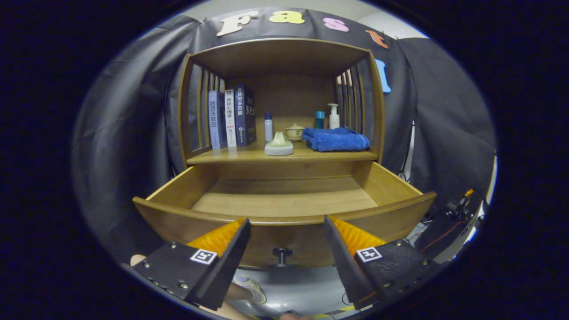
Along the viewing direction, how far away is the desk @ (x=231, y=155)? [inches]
~14.7 in

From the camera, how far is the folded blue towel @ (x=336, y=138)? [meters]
~0.377 m

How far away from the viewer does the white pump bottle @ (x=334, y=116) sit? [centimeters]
~56.1 cm

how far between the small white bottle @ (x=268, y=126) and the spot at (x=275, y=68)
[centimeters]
~30.2 cm

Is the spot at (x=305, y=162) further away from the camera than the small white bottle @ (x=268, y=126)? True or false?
false

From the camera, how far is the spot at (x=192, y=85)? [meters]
~0.533 m

